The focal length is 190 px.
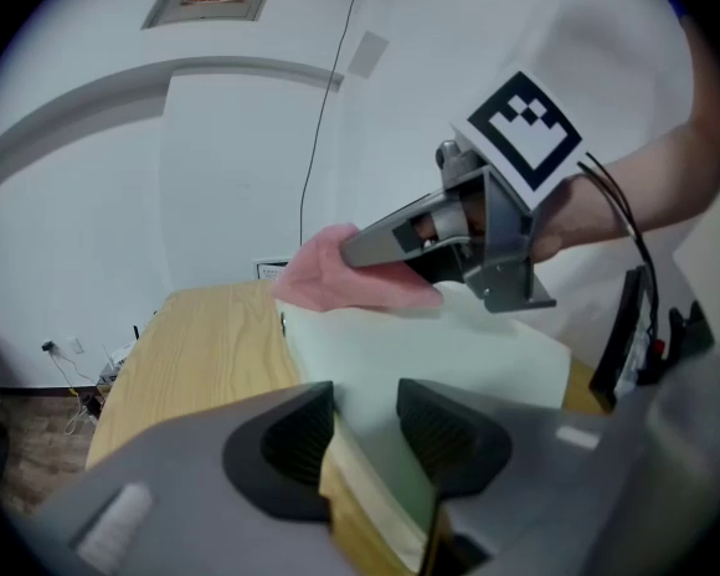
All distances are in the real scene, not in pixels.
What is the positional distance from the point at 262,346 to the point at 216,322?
103 millimetres

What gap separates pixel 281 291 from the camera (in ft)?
0.654

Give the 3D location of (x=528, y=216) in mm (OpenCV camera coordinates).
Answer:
(92, -39, 78)

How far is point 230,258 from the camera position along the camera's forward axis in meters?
0.644

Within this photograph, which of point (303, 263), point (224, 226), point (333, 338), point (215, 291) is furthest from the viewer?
point (224, 226)

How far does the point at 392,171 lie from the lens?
1.782ft

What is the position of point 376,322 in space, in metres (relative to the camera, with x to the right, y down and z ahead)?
(0.016, 0.032, 0.174)

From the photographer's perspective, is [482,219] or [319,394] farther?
[482,219]

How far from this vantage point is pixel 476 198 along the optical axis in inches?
3.89

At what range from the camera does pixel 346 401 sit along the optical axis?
10.1 centimetres

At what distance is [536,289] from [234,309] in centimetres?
39.6

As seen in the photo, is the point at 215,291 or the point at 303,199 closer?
the point at 215,291

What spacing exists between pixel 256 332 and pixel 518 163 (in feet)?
1.017

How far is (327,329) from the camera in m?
0.147

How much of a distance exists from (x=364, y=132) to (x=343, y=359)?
84.0cm

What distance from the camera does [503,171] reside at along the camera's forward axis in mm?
73

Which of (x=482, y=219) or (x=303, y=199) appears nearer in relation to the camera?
(x=482, y=219)

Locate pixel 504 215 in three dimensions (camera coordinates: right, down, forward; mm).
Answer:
(80, -40, 85)

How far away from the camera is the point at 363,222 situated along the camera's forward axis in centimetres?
73.3

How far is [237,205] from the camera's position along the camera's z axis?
0.587 metres

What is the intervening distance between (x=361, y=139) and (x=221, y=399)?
0.877m

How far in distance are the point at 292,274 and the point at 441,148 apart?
179 millimetres

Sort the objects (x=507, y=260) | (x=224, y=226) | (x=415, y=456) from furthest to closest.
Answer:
(x=224, y=226) → (x=507, y=260) → (x=415, y=456)
